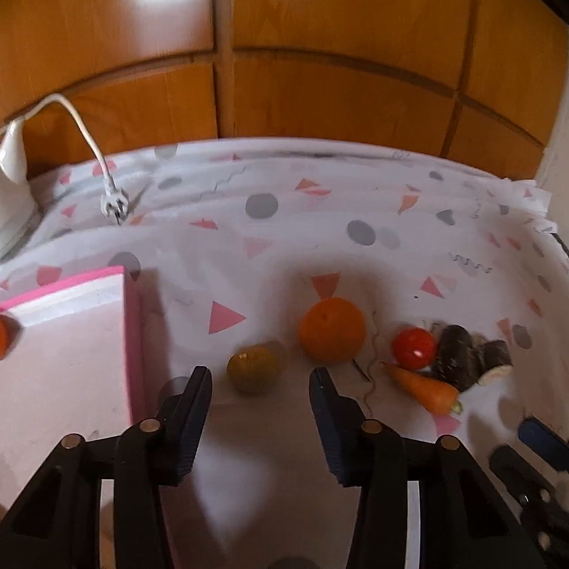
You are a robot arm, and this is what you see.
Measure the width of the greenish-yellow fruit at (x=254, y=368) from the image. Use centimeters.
3.1 cm
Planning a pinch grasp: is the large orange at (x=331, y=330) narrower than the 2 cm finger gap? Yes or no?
no
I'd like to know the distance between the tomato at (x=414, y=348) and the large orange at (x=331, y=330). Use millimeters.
59 mm
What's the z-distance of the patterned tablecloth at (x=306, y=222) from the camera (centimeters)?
24.8 cm
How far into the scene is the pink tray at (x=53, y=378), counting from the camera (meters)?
0.144 m
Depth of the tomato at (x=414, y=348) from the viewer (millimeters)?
151 mm
